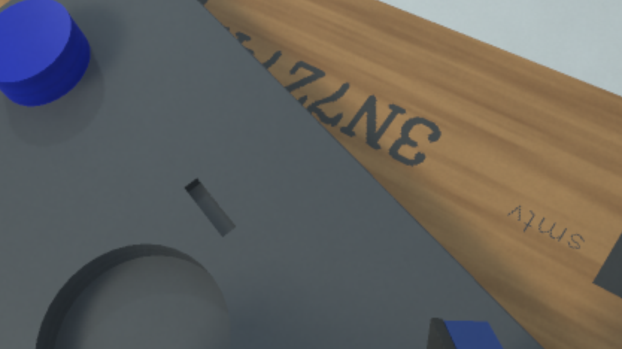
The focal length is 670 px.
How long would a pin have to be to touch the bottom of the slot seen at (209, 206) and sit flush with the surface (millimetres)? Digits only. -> 3
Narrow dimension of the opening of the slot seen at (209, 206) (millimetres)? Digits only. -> 4
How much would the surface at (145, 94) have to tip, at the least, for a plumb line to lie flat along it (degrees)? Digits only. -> 90
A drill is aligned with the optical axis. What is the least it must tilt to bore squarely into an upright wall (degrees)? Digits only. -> 62
